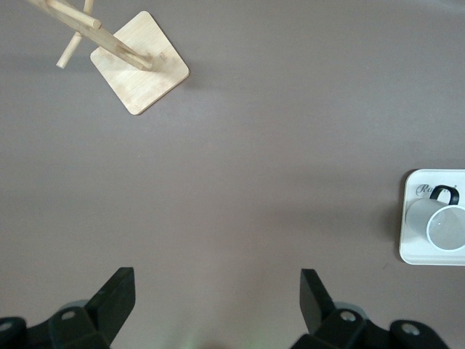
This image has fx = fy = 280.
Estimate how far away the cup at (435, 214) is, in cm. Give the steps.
Real size ≈ 12.7 cm
Endpoints: (435, 187), (435, 246)
Apparent size = 246 − 187 = 59 px
Depth = focal length × real size ÷ apparent size = 280 × 12.7 ÷ 59 = 60.3 cm
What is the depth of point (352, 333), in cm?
9.6
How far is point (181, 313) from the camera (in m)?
0.693
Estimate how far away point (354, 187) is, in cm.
63.2
